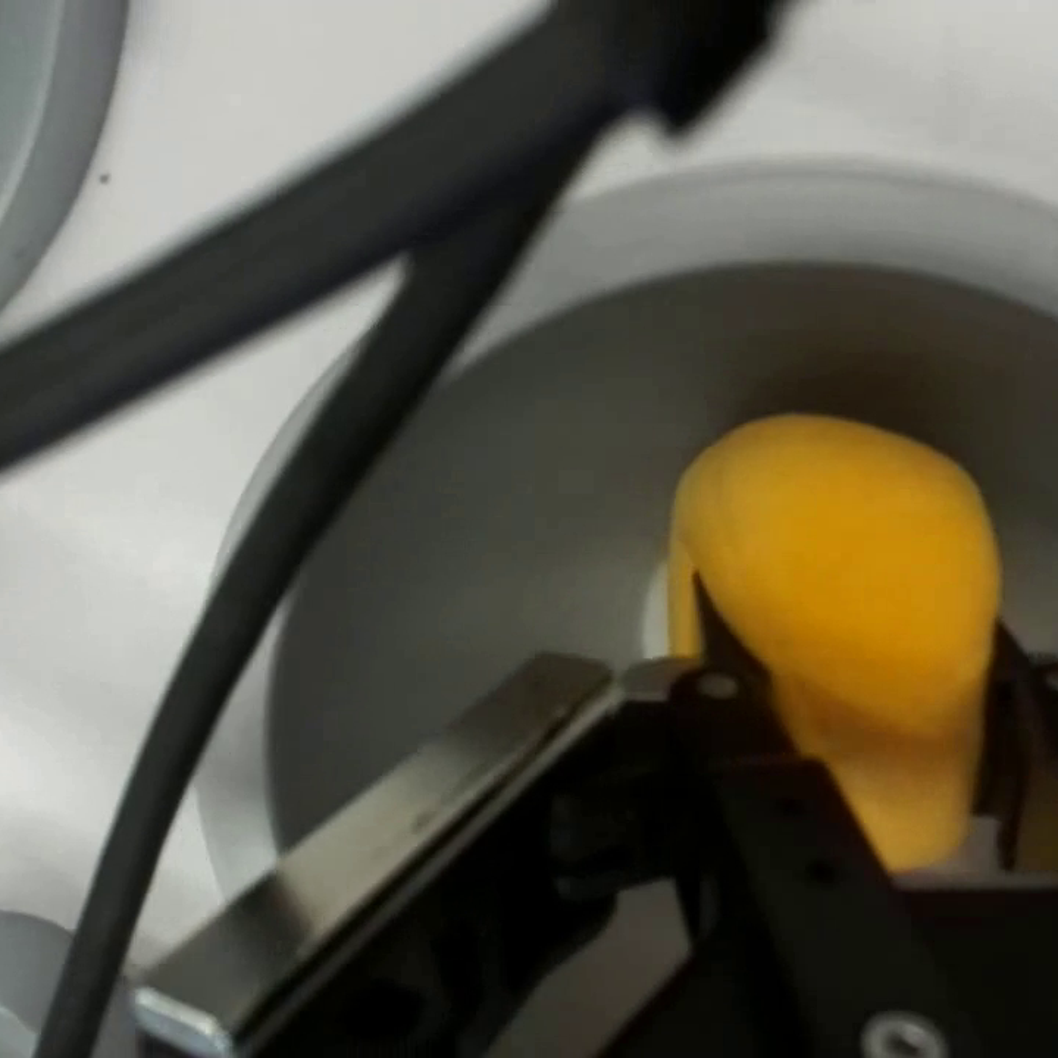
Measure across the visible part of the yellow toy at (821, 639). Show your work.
True size ≈ 4.1 cm
Endpoints: (668, 619), (990, 662)
Size in pixels = √((990 - 668)² + (662 - 619)²) = 325 px
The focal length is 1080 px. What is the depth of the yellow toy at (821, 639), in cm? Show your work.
Depth = focal length · true size / size in pixels = 1080 · 4.1 / 325 = 13.6 cm
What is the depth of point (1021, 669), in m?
0.13
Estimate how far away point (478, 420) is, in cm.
14.1
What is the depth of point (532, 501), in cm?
14.7
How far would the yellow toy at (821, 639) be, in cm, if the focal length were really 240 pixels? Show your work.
Depth = focal length · true size / size in pixels = 240 · 4.1 / 325 = 3.0 cm
